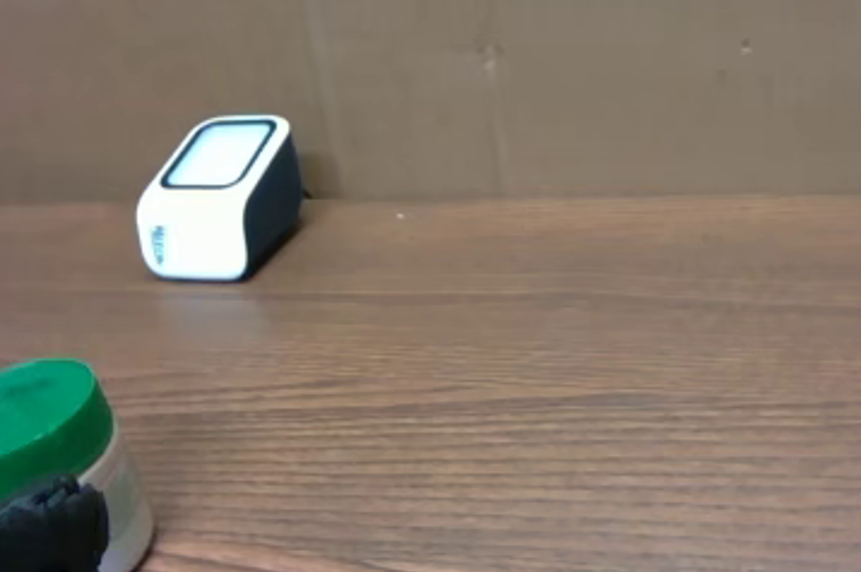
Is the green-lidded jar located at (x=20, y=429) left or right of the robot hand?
left

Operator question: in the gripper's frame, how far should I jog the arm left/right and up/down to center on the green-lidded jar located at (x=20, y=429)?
184 mm left and 120 mm down

